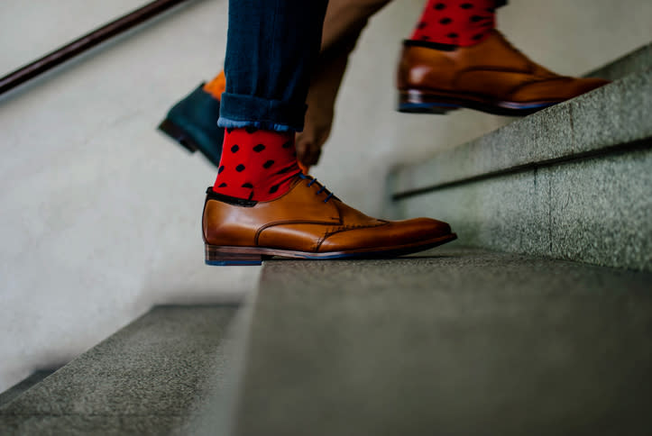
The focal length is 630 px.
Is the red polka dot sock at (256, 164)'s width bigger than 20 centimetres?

Nope.

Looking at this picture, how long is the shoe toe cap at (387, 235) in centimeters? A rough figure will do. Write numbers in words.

Fifteen centimetres.

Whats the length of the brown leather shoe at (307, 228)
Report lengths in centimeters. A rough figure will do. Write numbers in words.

Thirty centimetres.

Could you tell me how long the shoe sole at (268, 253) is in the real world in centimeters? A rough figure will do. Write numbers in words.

Thirty centimetres.

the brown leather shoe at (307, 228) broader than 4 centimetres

Yep.

